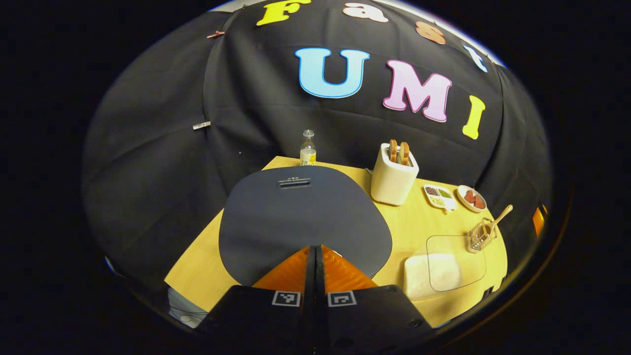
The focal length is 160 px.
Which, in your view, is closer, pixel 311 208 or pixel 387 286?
pixel 387 286

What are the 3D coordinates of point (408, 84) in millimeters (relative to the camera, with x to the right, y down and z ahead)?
(411, -485, 476)

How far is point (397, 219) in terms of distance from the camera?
0.453 meters

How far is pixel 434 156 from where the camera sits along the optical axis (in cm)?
63.6

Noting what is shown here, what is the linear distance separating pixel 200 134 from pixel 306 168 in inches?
29.95

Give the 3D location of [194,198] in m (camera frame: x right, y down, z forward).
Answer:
(-0.689, 0.113, 0.695)

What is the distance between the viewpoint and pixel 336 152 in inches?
29.27

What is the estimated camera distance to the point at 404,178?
431mm

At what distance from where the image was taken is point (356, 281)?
8.4 centimetres

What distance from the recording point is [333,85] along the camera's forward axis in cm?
55.8

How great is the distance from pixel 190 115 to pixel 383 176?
36.81 inches

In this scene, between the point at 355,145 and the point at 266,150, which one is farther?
the point at 266,150

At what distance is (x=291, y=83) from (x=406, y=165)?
0.616 metres

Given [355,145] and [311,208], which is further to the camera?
[355,145]

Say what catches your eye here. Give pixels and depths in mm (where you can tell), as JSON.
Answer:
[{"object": "rice cooker", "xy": [303, 217], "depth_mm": 196}, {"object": "small wire-mesh chopstick holder", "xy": [480, 237]}, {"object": "pale wood-grain table", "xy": [207, 266], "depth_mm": 261}, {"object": "wooden spoon", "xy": [495, 222]}]

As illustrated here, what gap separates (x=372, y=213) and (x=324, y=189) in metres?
0.083

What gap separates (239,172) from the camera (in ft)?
2.892

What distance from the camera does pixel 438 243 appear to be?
0.782ft
